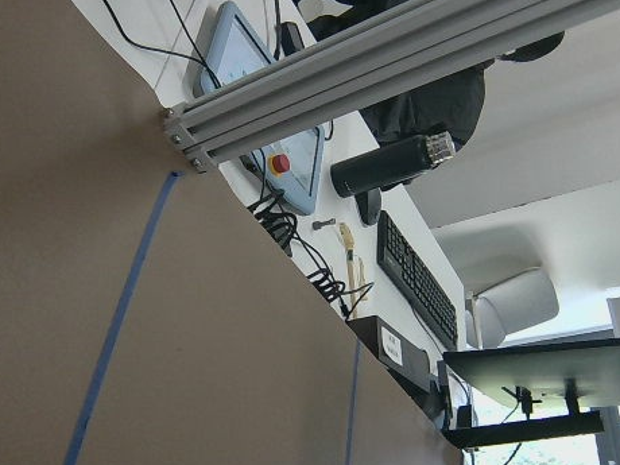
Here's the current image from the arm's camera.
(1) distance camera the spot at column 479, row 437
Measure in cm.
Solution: 125.5
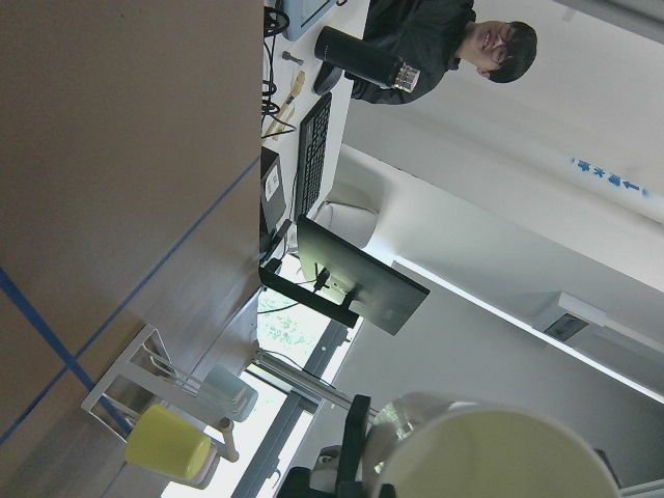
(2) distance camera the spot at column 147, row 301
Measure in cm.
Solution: 63.7
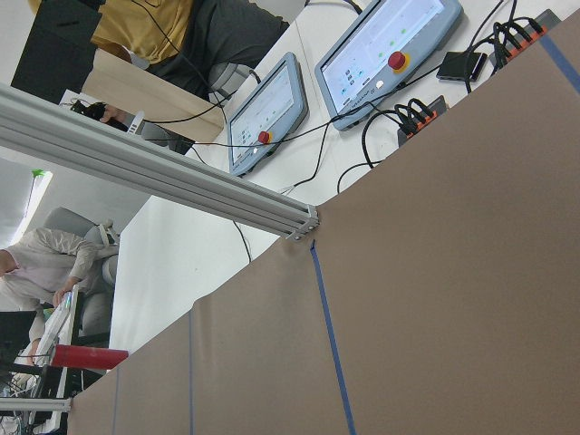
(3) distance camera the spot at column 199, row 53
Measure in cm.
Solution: 147.3
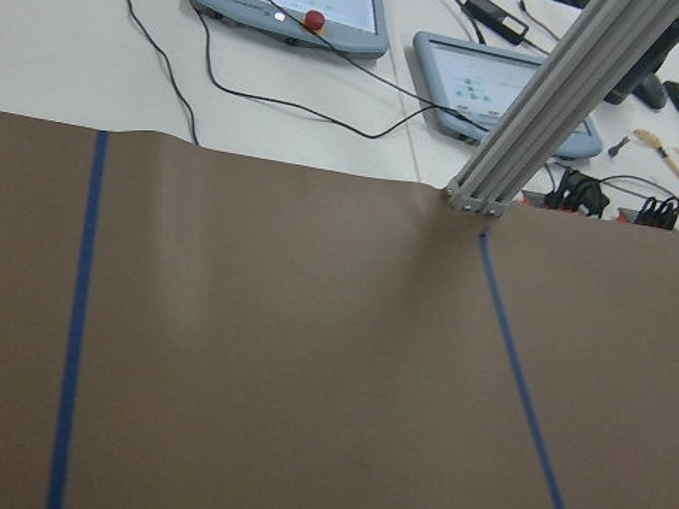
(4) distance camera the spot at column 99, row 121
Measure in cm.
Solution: 75.6
